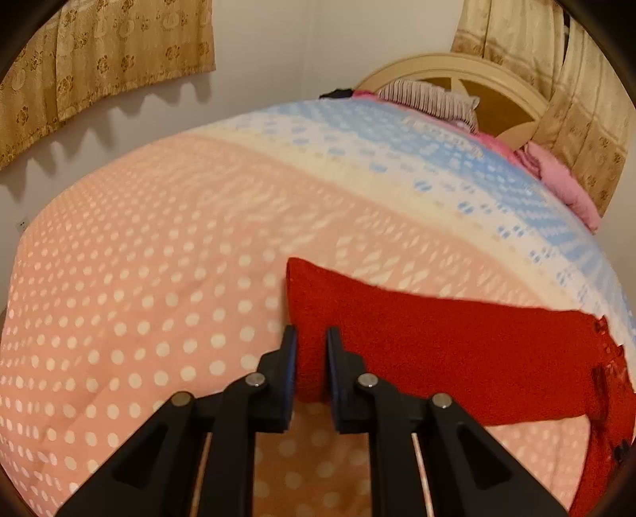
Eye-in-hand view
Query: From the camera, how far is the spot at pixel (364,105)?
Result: About 78.4 cm.
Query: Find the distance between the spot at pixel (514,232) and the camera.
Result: Its depth is about 27.3 cm.
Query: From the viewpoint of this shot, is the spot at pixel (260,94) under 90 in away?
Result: yes
